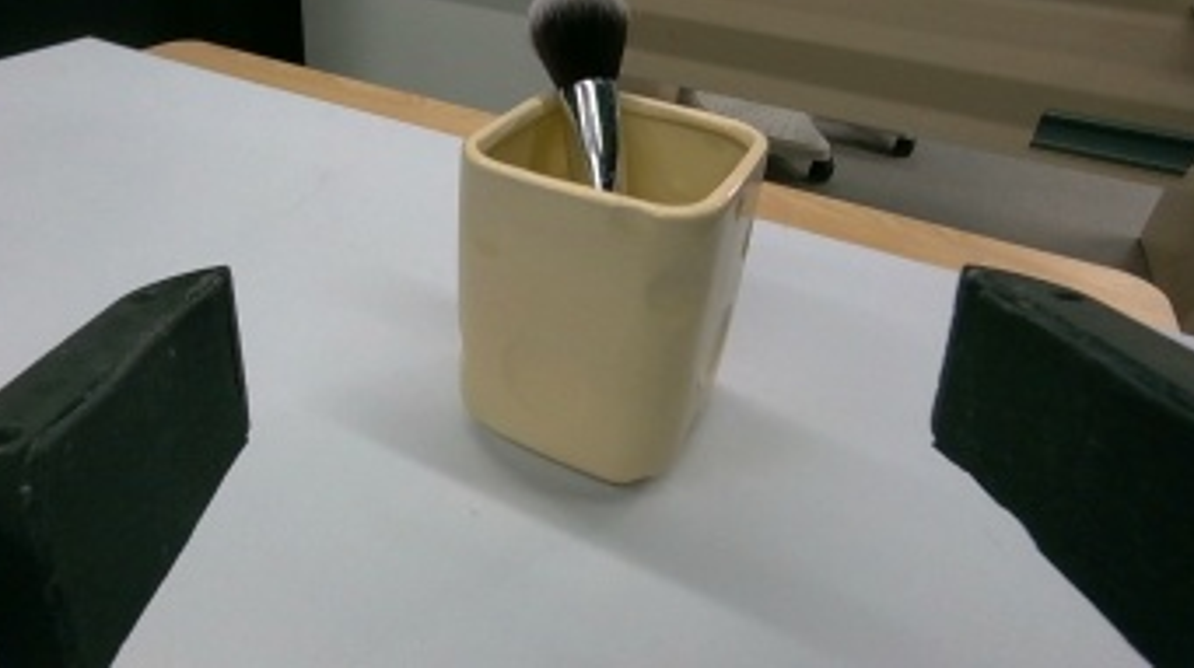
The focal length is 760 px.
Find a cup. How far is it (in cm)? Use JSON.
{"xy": [600, 274], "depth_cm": 21.2}
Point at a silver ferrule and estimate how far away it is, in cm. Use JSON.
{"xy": [589, 99], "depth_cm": 25.7}
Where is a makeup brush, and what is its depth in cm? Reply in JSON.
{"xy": [579, 8], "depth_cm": 25.3}
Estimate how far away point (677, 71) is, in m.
1.51
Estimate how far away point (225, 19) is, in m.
1.54
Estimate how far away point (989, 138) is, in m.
1.28
